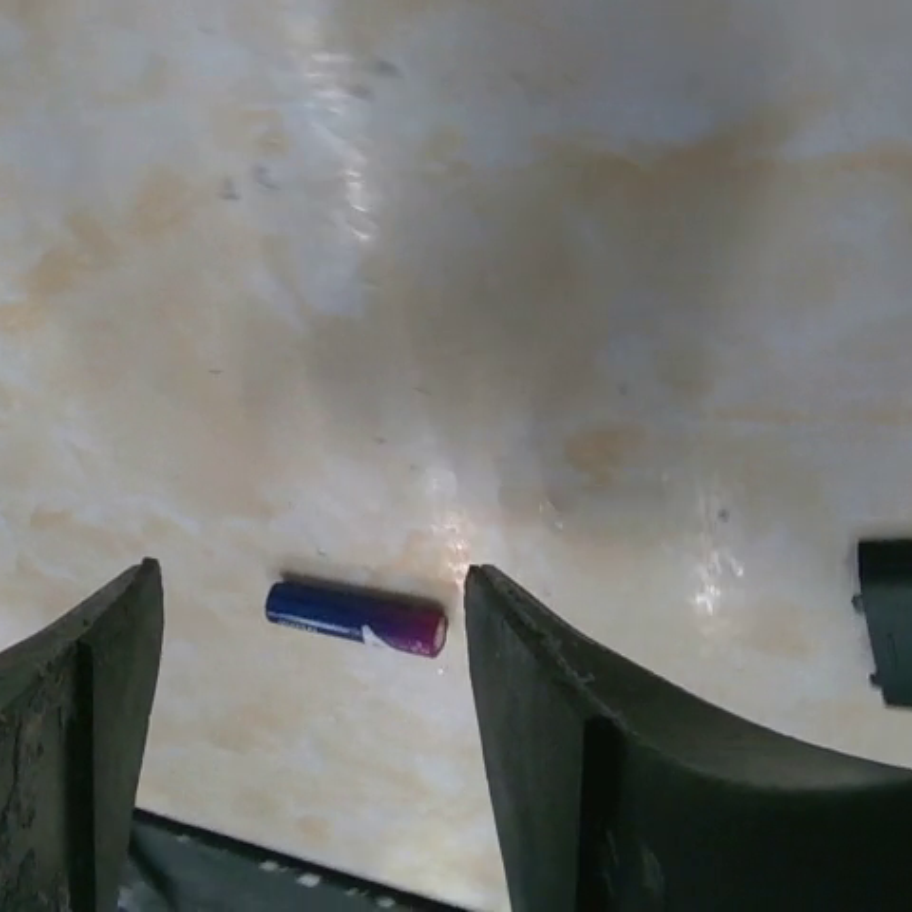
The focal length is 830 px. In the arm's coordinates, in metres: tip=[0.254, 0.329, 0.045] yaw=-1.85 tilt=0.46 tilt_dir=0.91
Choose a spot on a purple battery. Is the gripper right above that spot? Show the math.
Purple battery: at (377, 618)
Going straight down, the gripper lands at: (373, 480)
Gap right in the image ≈ 0.004 m
Gap up in the image ≈ -0.037 m
Image right, in the arm's axes = (cos(yaw), sin(yaw)) = (cos(-1.85), sin(-1.85)) = (-0.276, -0.961)
Image up, in the arm's axes = (-sin(yaw), cos(yaw)) = (0.961, -0.276)
Move = gap right × image right + gap up × image up = 0.004 × (-0.276, -0.961) + (-0.037) × (0.961, -0.276) = (-0.037, 0.006) m
Target = tip + move = (0.254, 0.329) + (-0.037, 0.006) = (0.217, 0.335) m
Distance to move = √((-0.037)² + 0.006²) = 0.037 m
Lined up (within 0.02 m)? 0.037 ≥ 0.02, so no
